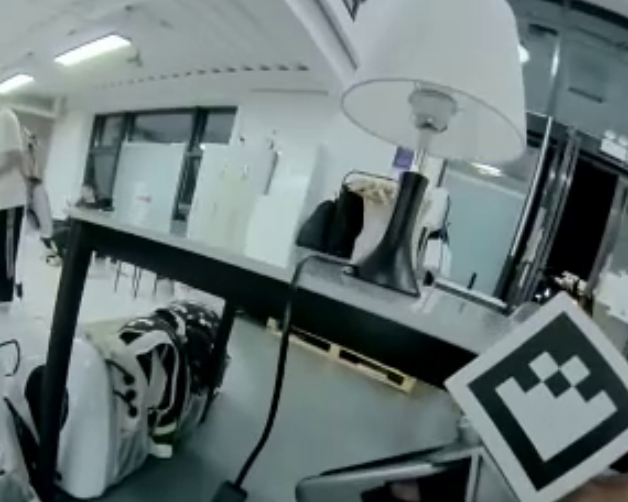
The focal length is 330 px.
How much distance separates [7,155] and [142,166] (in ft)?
9.810

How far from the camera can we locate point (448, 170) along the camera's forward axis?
3565 millimetres

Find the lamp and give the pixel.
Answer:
(437, 60)

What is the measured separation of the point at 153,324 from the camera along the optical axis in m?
0.906

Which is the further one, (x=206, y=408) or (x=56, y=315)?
(x=206, y=408)

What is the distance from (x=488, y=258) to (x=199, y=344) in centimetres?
313.1

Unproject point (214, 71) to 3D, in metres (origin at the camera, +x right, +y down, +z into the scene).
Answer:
(-1.185, -2.379, 4.267)

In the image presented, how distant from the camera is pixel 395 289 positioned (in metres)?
0.368

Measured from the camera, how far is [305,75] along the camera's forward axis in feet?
12.729

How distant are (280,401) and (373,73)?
142.5cm

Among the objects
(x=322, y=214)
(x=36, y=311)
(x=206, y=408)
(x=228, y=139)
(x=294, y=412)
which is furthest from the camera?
(x=228, y=139)

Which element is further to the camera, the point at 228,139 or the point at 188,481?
the point at 228,139

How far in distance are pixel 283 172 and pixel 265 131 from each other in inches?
28.21

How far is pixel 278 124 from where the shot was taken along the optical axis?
12.865 feet

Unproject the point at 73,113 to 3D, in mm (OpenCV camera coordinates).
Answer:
(-3797, -2570, 4906)

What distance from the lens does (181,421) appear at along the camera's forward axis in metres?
0.900

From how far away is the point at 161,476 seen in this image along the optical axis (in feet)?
2.453

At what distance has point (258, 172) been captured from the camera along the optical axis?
11.814ft
